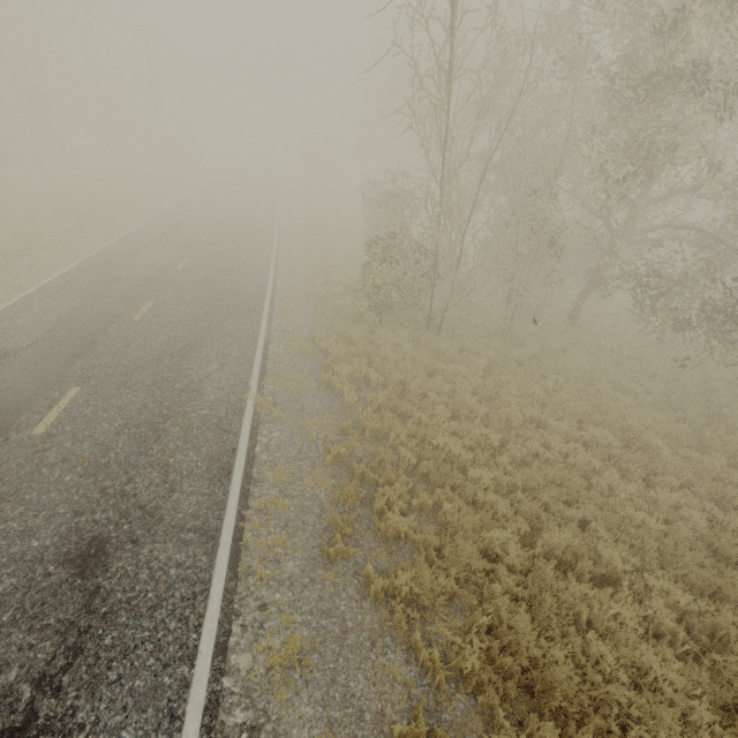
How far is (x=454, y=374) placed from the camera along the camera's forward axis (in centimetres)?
1148

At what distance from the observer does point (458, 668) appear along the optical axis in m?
4.94

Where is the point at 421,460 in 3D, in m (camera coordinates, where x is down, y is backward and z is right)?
(2.05, -8.24, 1.17)

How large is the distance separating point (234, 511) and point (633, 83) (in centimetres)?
1296

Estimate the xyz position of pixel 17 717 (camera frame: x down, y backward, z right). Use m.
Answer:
(3.53, -3.74, -3.56)

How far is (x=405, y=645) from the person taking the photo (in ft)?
16.6

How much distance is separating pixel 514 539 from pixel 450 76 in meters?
9.89

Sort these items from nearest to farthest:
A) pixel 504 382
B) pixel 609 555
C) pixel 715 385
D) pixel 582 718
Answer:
pixel 582 718, pixel 609 555, pixel 504 382, pixel 715 385

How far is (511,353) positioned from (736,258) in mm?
10971

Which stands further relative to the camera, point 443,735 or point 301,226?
point 301,226

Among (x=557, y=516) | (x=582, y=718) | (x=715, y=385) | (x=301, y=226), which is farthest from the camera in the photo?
(x=301, y=226)

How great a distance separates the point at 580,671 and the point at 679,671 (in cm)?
150

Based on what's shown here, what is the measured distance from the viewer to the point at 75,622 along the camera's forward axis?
4.49 m

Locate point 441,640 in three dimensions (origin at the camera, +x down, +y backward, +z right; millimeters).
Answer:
(3815, -5184, 1012)

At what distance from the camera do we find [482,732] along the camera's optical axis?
442 cm

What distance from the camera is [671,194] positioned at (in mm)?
13367

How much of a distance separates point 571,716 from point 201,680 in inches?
173

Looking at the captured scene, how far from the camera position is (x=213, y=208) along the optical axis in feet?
87.1

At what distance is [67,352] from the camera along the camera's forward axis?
29.8ft

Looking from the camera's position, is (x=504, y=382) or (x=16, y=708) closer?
(x=16, y=708)

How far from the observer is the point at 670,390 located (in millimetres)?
13273

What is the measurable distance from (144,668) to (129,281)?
12.7 meters
